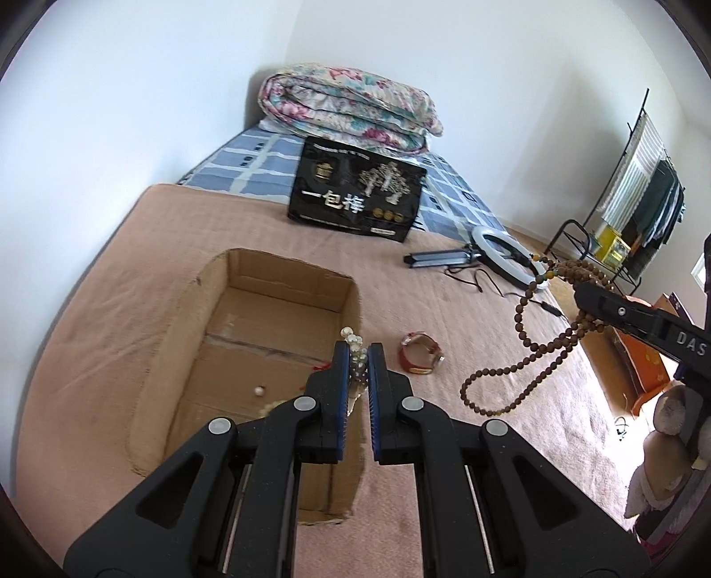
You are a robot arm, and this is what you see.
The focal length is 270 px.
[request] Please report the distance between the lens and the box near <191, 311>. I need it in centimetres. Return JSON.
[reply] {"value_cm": 24.1}
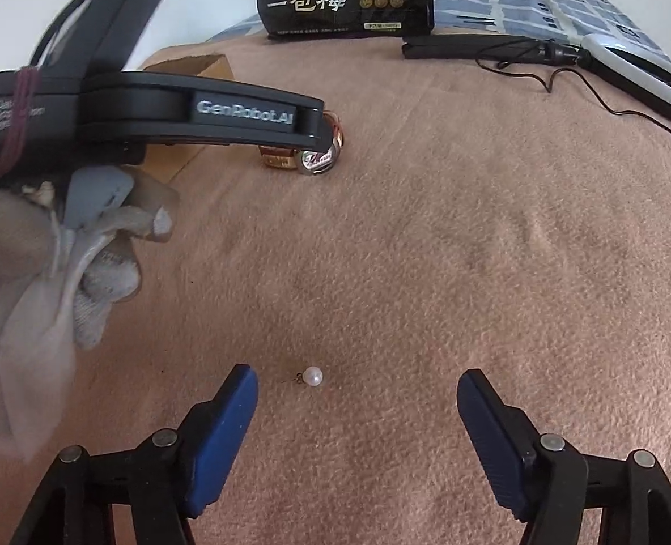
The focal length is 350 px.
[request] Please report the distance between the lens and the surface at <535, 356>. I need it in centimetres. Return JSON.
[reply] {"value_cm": 13.3}
